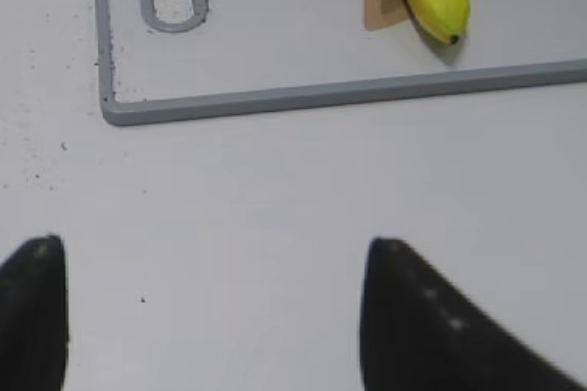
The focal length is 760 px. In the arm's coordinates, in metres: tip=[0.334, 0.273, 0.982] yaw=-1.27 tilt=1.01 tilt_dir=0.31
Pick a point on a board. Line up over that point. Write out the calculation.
Board: pixel (321, 61)
Where the gripper would land: below the image
Gap right in the image ~ 0.061 m
Gap up in the image ~ 0.230 m
Image right, in the arm's axes = (cos(yaw), sin(yaw)) = (cos(-1.27), sin(-1.27)) = (0.296, -0.955)
Image up, in the arm's axes = (-sin(yaw), cos(yaw)) = (0.955, 0.296)
Move = gap right * image right + gap up * image up = 0.061 * (0.296, -0.955) + 0.230 * (0.955, 0.296) = (0.238, 0.010) m
New position = tip + move = (0.334, 0.273) + (0.238, 0.010) = (0.572, 0.283) m
Distance to move = sqrt(0.238**2 + 0.010**2) = 0.238 m
Lined up already (within 0.02 m)? 0.238 >= 0.02, so no
